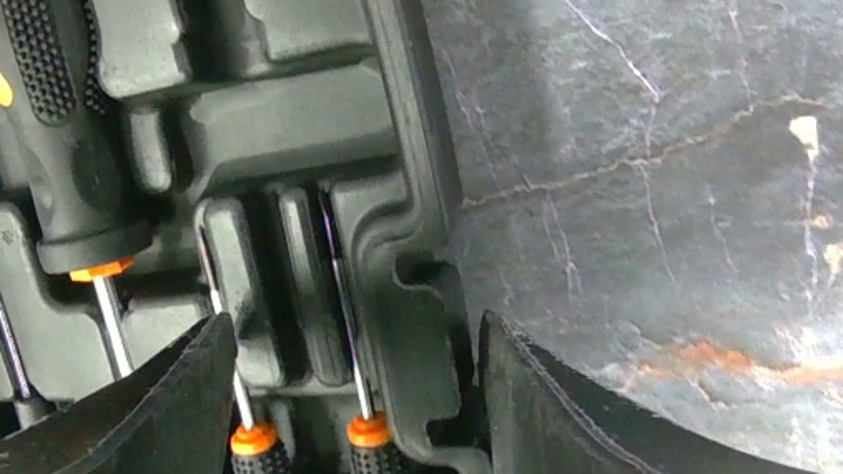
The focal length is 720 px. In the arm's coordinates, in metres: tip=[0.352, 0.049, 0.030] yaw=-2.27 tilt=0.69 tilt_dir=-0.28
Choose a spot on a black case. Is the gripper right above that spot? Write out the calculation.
Black case: pixel (265, 44)
Where the gripper would land: (356, 328)
Error right in the picture ≈ -0.017 m
Error up in the picture ≈ 0.058 m
Picture right, in the arm's axes = (cos(yaw), sin(yaw)) = (cos(-2.27), sin(-2.27)) = (-0.644, -0.765)
Picture up, in the arm's axes = (-sin(yaw), cos(yaw)) = (0.765, -0.644)
Move = error right × picture right + error up × picture up = -0.017 × (-0.644, -0.765) + 0.058 × (0.765, -0.644) = (0.055, -0.024) m
Target = tip + move = (0.352, 0.049) + (0.055, -0.024) = (0.407, 0.025) m
Length of the move = √(0.055² + (-0.024)²) = 0.060 m
Lined up (within 0.02 m)? 0.060 ≥ 0.02, so no
